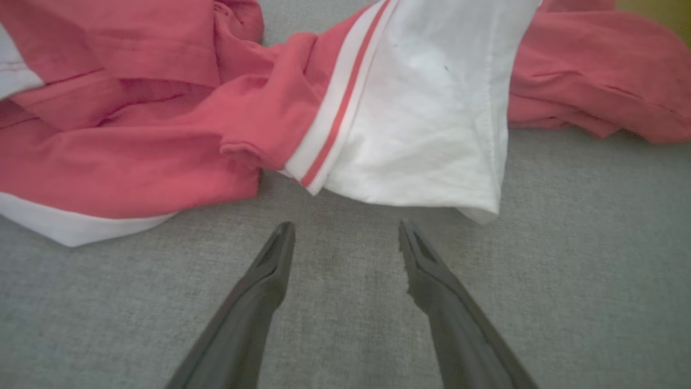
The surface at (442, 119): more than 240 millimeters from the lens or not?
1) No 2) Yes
1)
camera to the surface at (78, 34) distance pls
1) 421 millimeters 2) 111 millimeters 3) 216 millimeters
2)
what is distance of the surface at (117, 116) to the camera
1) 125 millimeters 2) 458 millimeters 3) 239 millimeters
1)
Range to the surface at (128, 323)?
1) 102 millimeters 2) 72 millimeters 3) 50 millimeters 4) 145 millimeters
1)
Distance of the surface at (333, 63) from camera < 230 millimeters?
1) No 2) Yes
2)
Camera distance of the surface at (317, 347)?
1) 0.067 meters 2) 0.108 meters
2)
